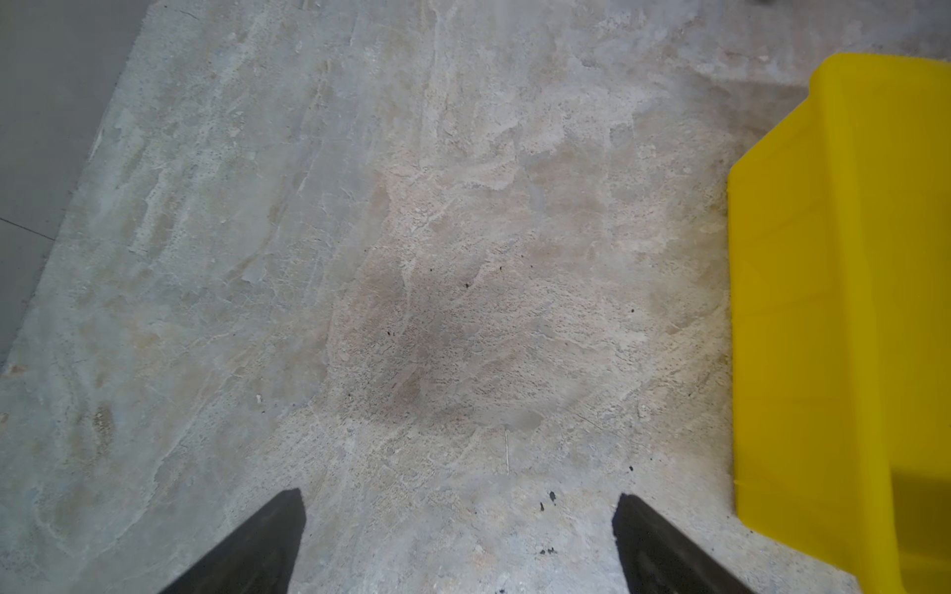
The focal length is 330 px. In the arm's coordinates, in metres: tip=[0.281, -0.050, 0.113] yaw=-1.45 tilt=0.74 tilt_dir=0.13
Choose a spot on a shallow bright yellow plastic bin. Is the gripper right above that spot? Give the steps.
Shallow bright yellow plastic bin: at (840, 188)
Spot straight below the gripper: (461, 451)
Offset right in the picture ≈ 0.177 m
Offset up in the picture ≈ 0.115 m
Picture right, in the arm's axes = (cos(yaw), sin(yaw)) = (cos(-1.45), sin(-1.45)) = (0.121, -0.993)
Picture up, in the arm's axes = (-sin(yaw), cos(yaw)) = (0.993, 0.121)
Move = offset right · picture right + offset up · picture up = 0.177 · (0.121, -0.993) + 0.115 · (0.993, 0.121) = (0.136, -0.162) m
New position = tip + move = (0.281, -0.050) + (0.136, -0.162) = (0.417, -0.212) m
Length of the move = √(0.136² + (-0.162)²) = 0.212 m
Lined up (within 0.02 m)? 0.212 ≥ 0.02, so no
